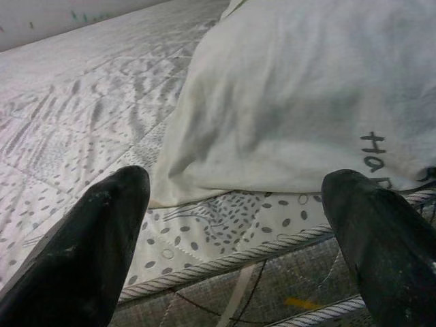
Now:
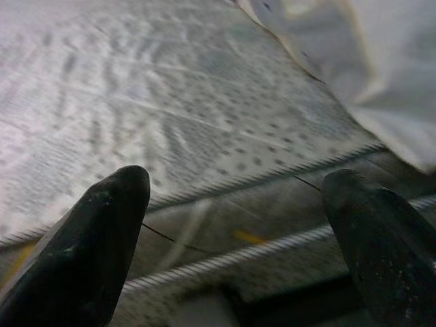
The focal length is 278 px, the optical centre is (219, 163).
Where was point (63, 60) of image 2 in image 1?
[92, 110]
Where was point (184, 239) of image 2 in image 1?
[231, 312]
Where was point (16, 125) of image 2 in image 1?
[50, 183]
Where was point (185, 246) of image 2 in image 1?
[232, 319]
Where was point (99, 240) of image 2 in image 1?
on the gripper
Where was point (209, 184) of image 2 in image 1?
[254, 247]
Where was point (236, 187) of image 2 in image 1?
[285, 249]
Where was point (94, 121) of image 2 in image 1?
hidden
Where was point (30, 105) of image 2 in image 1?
[63, 160]
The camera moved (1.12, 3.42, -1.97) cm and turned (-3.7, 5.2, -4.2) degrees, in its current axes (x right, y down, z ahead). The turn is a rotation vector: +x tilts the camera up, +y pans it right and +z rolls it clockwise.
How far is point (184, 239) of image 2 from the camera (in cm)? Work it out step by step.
In image 1: (231, 312)
Lens distortion: small
Corrected for the turn = (231, 312) rotated by (3.7, -5.2, 4.2) degrees = (196, 289)
Shift in y = 289 - 239 = 50 px
Pixels from centre = 289 - 163 = 126 px
Depth = (focal length × move down - pixels from centre × move ahead) / shift = (278 × 3.42 - 126 × (-1.97)) / 50 = (950.76 - (-248.22)) / 50 = 1198.98 / 50 = 24.0 cm
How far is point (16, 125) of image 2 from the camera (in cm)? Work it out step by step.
In image 1: (50, 183)
Lens distortion: small
Corrected for the turn = (50, 183) rotated by (3.7, -5.2, 4.2) degrees = (13, 152)
Shift in y = 152 - 125 = 27 px
Pixels from centre = 152 - 163 = -11 px
Depth = (focal length × move down - pixels from centre × move ahead) / shift = (278 × 3.42 - (-11) × (-1.97)) / 27 = (950.76 - 21.67) / 27 = 929.09 / 27 = 34.4 cm
